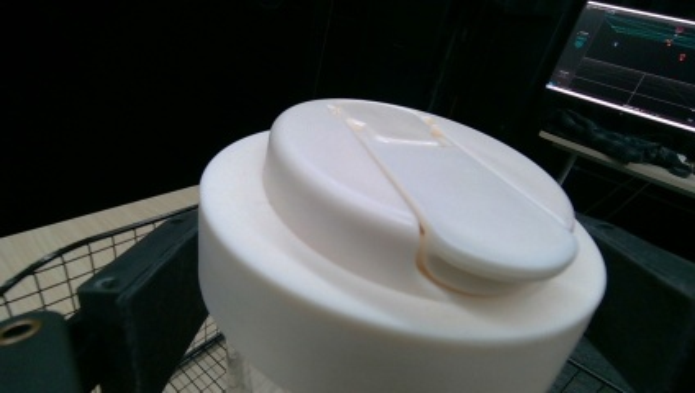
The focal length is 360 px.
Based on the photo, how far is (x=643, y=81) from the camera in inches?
52.90

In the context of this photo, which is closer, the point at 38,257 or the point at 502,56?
the point at 38,257

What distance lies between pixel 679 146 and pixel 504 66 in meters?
0.72

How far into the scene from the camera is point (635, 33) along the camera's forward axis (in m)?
1.32

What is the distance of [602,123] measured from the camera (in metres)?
1.44

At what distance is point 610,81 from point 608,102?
0.08 metres

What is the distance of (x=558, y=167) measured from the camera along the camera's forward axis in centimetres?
157.4

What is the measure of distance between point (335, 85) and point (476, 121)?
60.2 centimetres

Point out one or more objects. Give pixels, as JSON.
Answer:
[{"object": "wide white flip-top lid", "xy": [400, 228]}]

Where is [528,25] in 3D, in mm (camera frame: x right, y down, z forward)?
(644, -607, 1255)

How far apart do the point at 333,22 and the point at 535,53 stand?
741 millimetres

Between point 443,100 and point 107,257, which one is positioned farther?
point 443,100

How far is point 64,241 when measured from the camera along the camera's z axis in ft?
1.35

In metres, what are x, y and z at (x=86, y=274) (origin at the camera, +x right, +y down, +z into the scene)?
(-0.278, 0.083, 0.377)

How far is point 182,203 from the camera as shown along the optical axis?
528 mm

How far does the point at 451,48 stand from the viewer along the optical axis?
56.15 inches

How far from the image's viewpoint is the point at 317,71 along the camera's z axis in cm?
140.9
